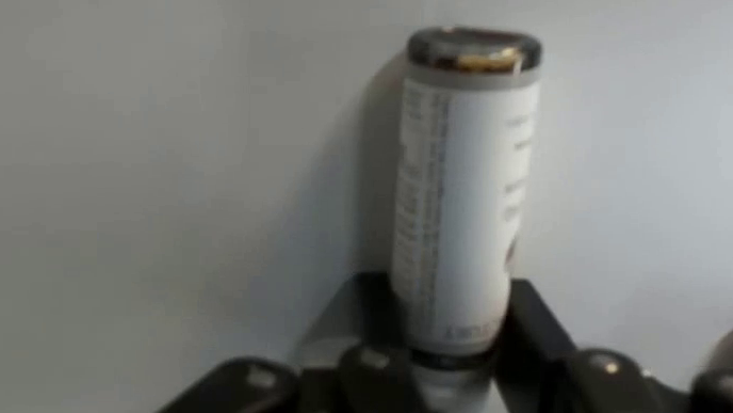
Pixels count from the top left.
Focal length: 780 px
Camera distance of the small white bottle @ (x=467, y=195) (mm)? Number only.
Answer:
144
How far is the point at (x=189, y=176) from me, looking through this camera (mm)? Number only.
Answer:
156
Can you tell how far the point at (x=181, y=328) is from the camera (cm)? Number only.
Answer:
16.9
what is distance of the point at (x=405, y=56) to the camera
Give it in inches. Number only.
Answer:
6.1
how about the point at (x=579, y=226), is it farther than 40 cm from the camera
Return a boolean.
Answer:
false
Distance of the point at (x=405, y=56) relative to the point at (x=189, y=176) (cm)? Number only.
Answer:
4.9
